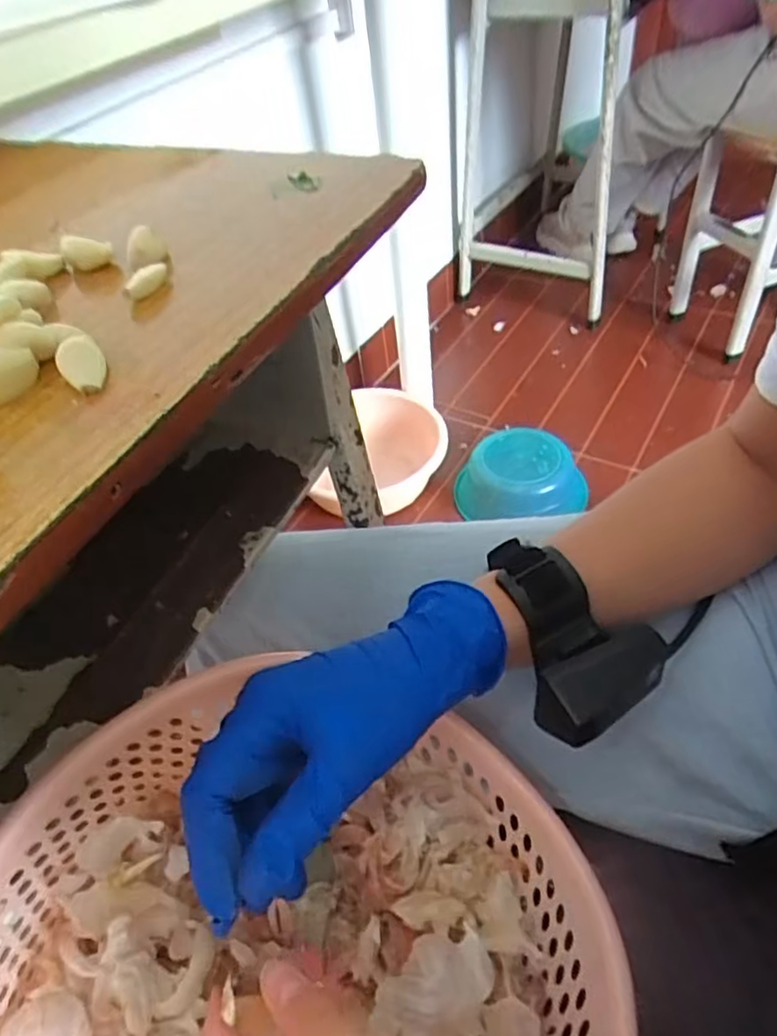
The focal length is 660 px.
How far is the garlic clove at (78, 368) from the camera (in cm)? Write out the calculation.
Edges: (83, 333), (83, 394)
Actual size ≈ 2.2 cm
Size in the image = 394 − 333 = 61 px
Depth = focal length × actual size / size in the image = 660 × 2.2 / 61 = 23.8 cm
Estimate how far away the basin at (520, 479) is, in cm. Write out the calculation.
Edges: (453, 486), (588, 486)
Actual size ≈ 23.9 cm
Size in the image = 588 − 453 = 135 px
Depth = focal length × actual size / size in the image = 660 × 23.9 / 135 = 116.8 cm
